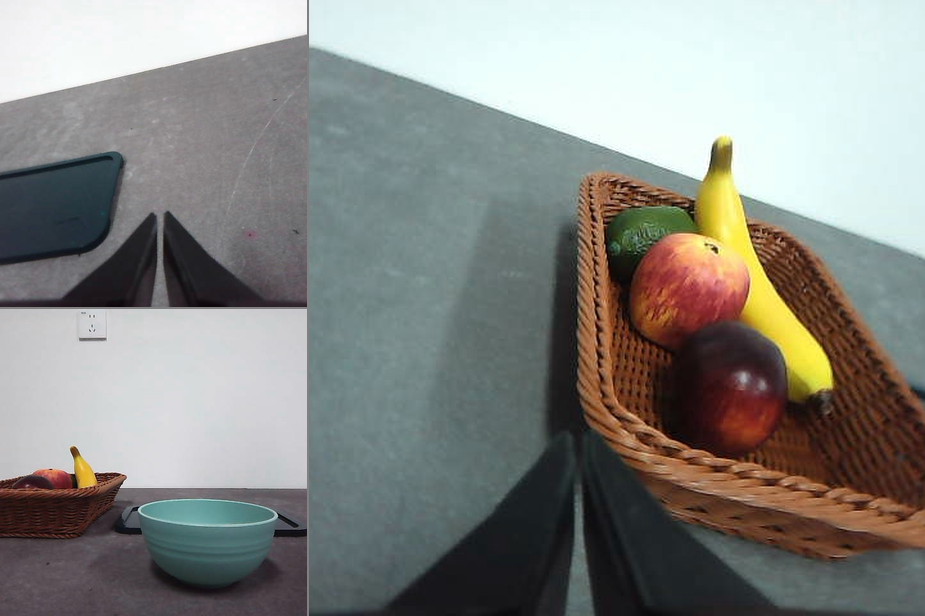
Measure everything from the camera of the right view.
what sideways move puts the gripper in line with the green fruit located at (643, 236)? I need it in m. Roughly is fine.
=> 0.04 meters to the right
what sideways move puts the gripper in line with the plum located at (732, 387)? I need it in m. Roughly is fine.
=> 0.07 meters to the right
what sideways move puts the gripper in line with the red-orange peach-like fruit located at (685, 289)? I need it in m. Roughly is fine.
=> 0.06 meters to the right
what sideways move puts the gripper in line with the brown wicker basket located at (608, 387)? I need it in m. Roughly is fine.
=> 0.01 meters to the right
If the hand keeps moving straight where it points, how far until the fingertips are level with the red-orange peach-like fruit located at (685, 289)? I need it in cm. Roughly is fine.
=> 21 centimeters
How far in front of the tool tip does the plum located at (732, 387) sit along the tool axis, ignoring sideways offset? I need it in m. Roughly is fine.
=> 0.14 meters
